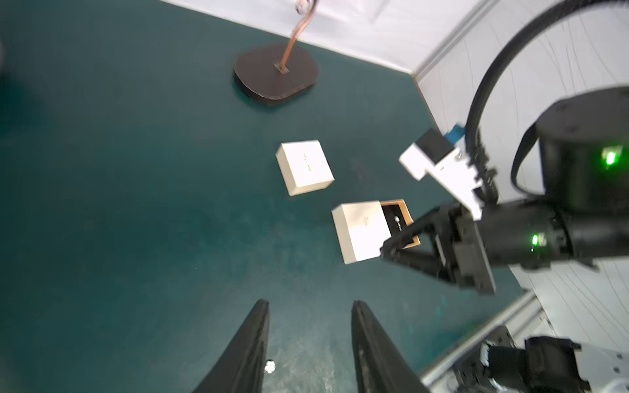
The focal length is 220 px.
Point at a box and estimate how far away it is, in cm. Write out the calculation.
Location: (302, 161)
Edge pixels: (296, 142), (312, 190)
Size in pixels = √((312 − 296)² + (190 − 142)²) = 51 px
True size ≈ 8.6 cm
Distance = focal length × true size / size in pixels = 220 × 8.6 / 51 = 37.1 cm
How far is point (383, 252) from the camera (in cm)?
27.2
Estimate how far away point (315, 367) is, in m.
0.30
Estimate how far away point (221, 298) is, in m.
0.28
